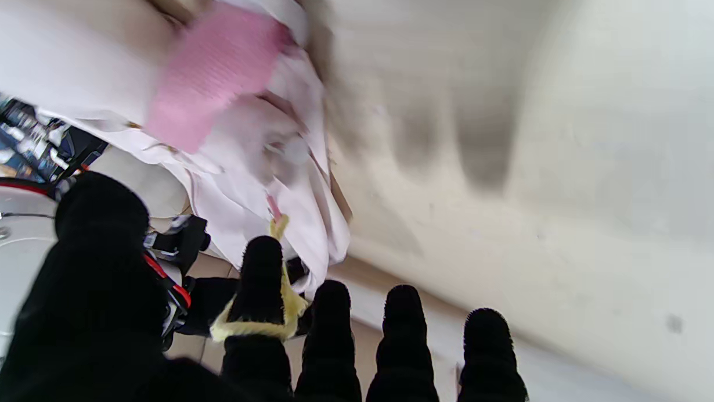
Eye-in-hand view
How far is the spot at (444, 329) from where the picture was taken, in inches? 18.3 inches
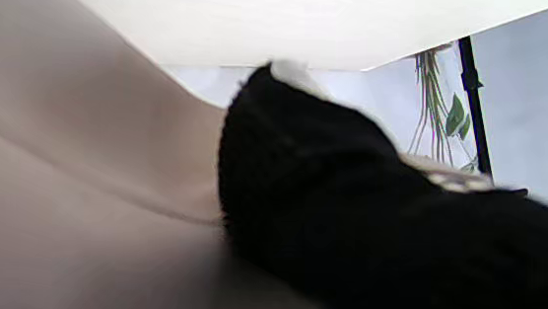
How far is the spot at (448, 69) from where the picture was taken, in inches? 41.1 inches
